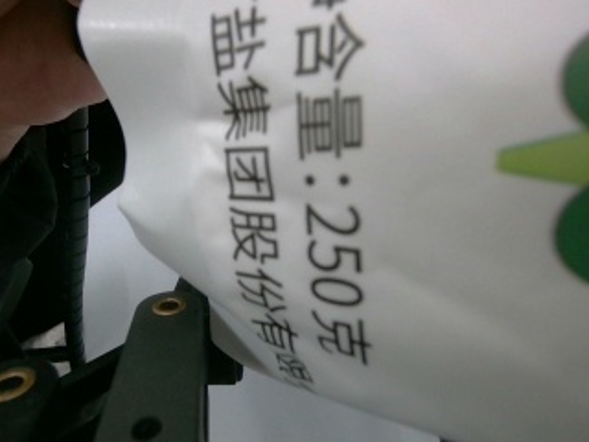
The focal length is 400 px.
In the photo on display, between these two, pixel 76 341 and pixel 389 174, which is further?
pixel 76 341

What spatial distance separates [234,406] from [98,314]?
152mm

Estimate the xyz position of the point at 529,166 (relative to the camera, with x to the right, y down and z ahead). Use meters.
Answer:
(0.024, -0.006, 0.043)

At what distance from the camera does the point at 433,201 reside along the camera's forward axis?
0.160 feet

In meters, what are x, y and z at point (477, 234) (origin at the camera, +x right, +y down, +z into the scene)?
(0.021, 0.002, 0.048)

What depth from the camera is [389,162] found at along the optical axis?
0.161 feet

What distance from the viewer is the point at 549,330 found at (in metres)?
0.05

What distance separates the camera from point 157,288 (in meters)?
0.28

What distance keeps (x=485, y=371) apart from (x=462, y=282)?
0.044 feet

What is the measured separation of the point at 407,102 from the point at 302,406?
165 mm

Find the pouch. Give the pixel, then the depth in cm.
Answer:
(431,185), 4.8 cm

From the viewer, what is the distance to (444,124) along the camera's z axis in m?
0.04

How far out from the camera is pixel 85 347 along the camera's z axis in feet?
0.89

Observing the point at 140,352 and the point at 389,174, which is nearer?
the point at 389,174

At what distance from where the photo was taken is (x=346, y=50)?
0.154 ft

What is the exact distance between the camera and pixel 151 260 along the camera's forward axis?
0.30 metres

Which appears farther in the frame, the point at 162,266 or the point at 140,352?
the point at 162,266

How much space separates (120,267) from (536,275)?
0.32 meters
